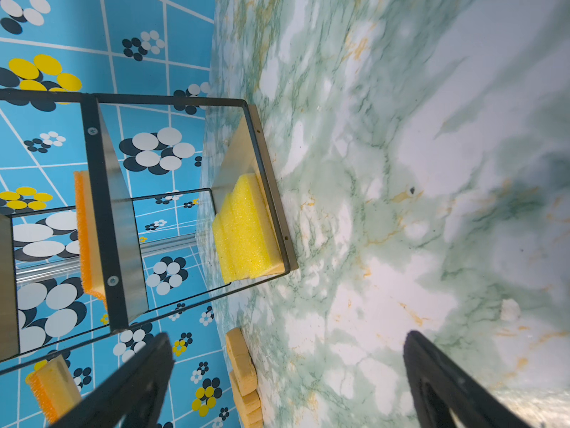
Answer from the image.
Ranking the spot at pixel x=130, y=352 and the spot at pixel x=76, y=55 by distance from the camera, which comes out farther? The spot at pixel x=130, y=352.
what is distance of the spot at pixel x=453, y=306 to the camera About 13.0 centimetres.
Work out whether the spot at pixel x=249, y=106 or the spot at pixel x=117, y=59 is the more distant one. The spot at pixel x=117, y=59.
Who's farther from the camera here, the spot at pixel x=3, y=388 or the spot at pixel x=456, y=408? The spot at pixel x=3, y=388.
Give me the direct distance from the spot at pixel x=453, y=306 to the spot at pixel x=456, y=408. About 8.1 centimetres.
